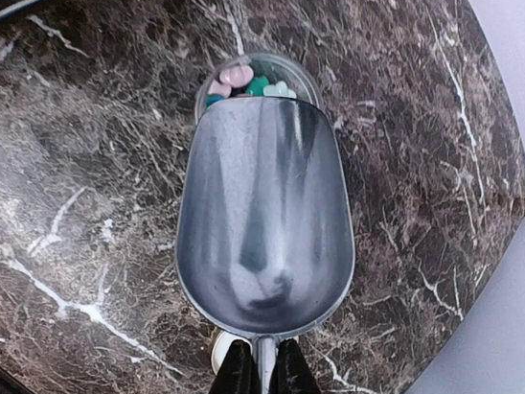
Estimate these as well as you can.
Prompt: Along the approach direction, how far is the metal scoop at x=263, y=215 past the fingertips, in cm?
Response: 3.4 centimetres

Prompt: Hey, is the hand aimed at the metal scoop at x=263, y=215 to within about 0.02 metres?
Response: No

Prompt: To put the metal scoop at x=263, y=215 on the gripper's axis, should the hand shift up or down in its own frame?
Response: Up

